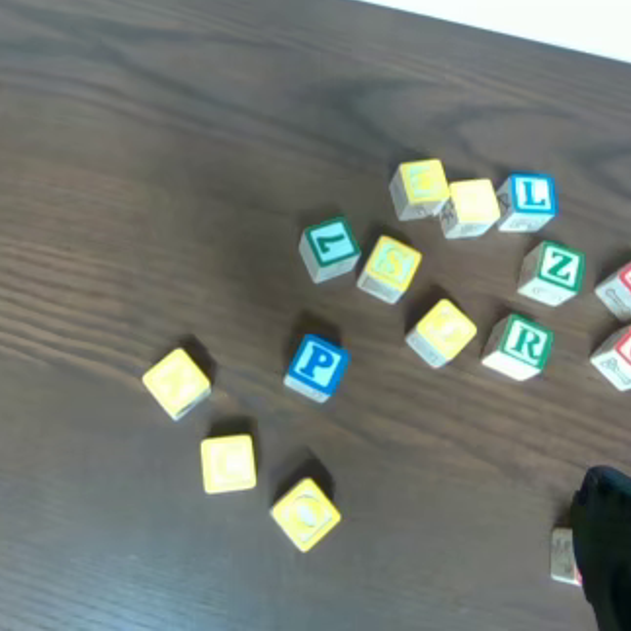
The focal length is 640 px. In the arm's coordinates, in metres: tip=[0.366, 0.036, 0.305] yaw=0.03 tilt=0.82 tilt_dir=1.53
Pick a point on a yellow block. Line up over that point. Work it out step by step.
Yellow block: pixel (229, 473)
Spot straight below the gripper: (221, 516)
Error right in the picture ≈ 0.004 m
Error up in the picture ≈ 0.024 m
Picture right, in the arm's axes = (cos(yaw), sin(yaw)) = (cos(0.03), sin(0.03)) = (1.000, 0.030)
Picture up, in the arm's axes = (-sin(yaw), cos(yaw)) = (-0.030, 1.000)
Move = error right × picture right + error up × picture up = 0.004 × (1.000, 0.030) + 0.024 × (-0.030, 1.000) = (0.003, 0.024) m
Goal = tip + move = (0.366, 0.036) + (0.003, 0.024) = (0.369, 0.060) m
Distance to move = √(0.003² + 0.024²) = 0.024 m
Lined up before moving (within 0.02 m)? 0.024 ≥ 0.02, so no
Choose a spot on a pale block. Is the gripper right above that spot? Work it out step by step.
Pale block: pixel (420, 184)
Spot straight below the gripper: (221, 516)
Error right in the picture ≈ 0.130 m
Error up in the picture ≈ 0.216 m
Picture right, in the arm's axes = (cos(yaw), sin(yaw)) = (cos(0.03), sin(0.03)) = (1.000, 0.030)
Picture up, in the arm's axes = (-sin(yaw), cos(yaw)) = (-0.030, 1.000)
Move = error right × picture right + error up × picture up = 0.130 × (1.000, 0.030) + 0.216 × (-0.030, 1.000) = (0.124, 0.220) m
Goal = tip + move = (0.366, 0.036) + (0.124, 0.220) = (0.490, 0.256) m
Distance to move = √(0.124² + 0.220²) = 0.253 m
Lined up (within 0.02 m)? 0.253 ≥ 0.02, so no
